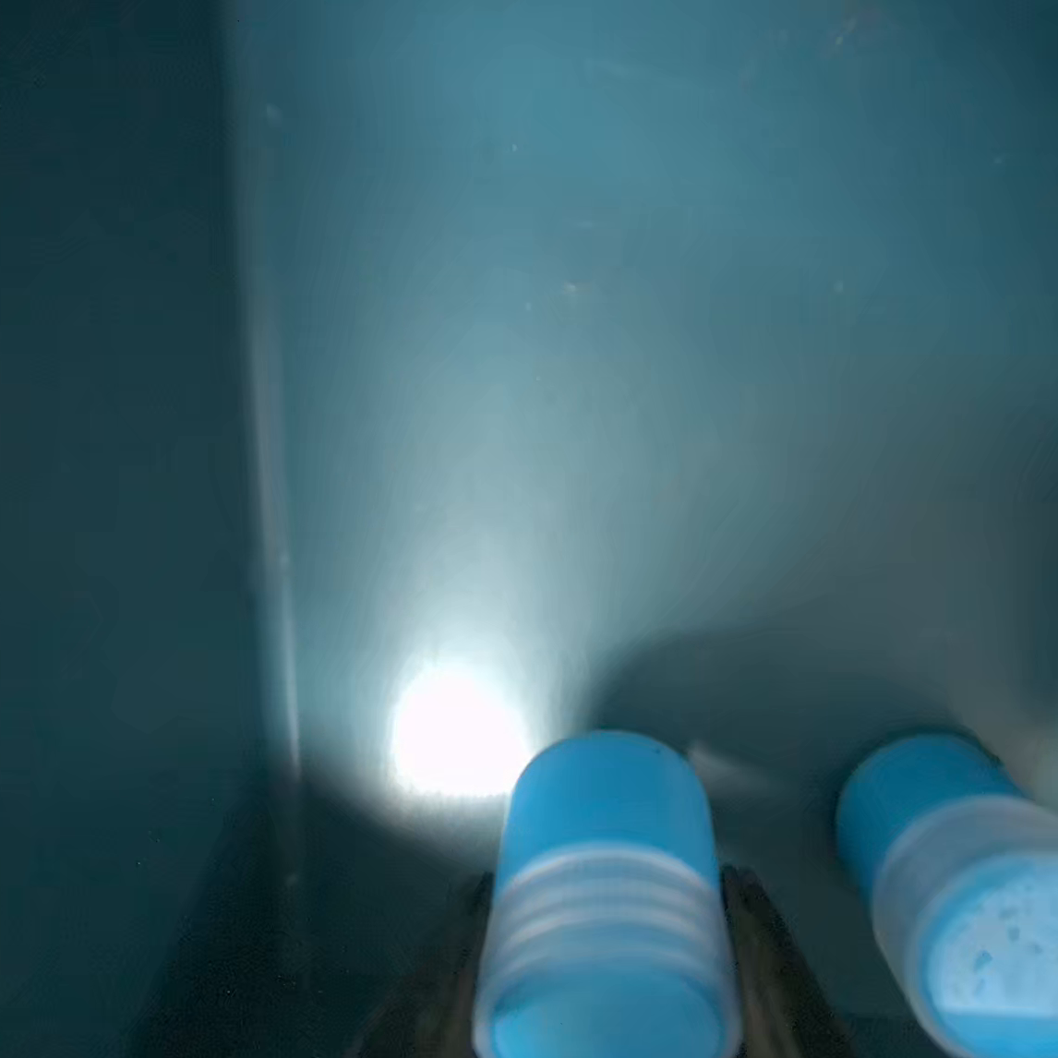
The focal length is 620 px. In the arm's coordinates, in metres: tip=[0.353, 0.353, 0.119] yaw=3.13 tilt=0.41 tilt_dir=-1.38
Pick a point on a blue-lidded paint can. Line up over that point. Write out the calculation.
Blue-lidded paint can: at (606, 998)
Where the gripper would land: (612, 904)
Error right in the image ~ 0.001 m
Error up in the image ~ 0.005 m, ignoring height (the point only appears below the landing spot because of the viewpoint)
Image right, in the arm's axes = (cos(yaw), sin(yaw)) = (cos(3.13), sin(3.13)) = (-1.000, 0.012)
Image up, in the arm's axes = (-sin(yaw), cos(yaw)) = (-0.012, -1.000)
Move = error right * image right + error up * image up = 0.001 * (-1.000, 0.012) + 0.005 * (-0.012, -1.000) = (-0.001, -0.005) m
New position = tip + move = (0.353, 0.353) + (-0.001, -0.005) = (0.352, 0.348) m
Distance to move = sqrt((-0.001)**2 + (-0.005)**2) = 0.005 m
Already lined up (within 0.02 m)? 0.005 < 0.02, so yes
